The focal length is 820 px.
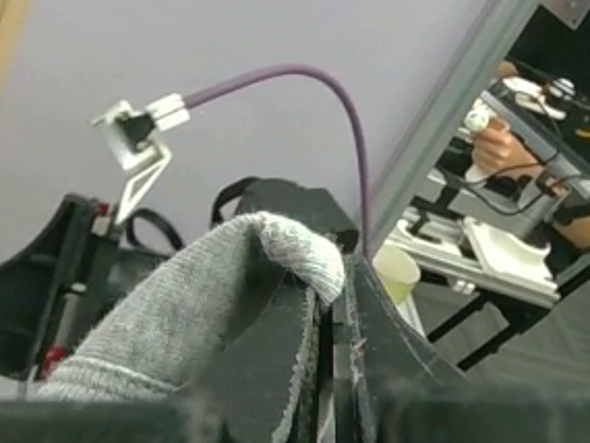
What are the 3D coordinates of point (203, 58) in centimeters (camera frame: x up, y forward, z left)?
(13.8, 68.8, 7.6)

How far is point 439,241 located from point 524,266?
0.515 feet

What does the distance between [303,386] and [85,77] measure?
63.8 centimetres

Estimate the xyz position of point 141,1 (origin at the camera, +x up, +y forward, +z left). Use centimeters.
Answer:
(17.7, 65.1, 12.2)

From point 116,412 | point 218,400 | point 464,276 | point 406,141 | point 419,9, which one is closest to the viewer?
point 116,412

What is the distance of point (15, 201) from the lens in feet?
2.467

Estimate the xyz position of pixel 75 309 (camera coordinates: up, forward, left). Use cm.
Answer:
(-4.6, 44.1, 11.5)

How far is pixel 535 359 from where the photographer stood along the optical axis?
2.918 meters

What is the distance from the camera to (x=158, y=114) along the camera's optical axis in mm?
446

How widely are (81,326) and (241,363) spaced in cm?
36.0

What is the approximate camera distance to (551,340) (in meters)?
3.081

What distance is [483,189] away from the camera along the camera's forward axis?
3.039 ft

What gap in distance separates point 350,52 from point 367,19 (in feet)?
0.108

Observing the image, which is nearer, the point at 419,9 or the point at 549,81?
the point at 419,9

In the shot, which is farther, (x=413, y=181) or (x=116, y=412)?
(x=413, y=181)

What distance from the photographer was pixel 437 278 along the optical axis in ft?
4.759

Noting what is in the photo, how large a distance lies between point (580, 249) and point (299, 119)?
38.67 inches

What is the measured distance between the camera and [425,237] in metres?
1.449

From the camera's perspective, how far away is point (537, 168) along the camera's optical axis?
36.81 inches

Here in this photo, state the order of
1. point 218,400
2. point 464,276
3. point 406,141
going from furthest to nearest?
1. point 464,276
2. point 406,141
3. point 218,400

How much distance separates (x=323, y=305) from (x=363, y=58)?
60.1 cm

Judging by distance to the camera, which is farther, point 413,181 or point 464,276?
point 464,276

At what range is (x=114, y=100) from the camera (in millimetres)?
701
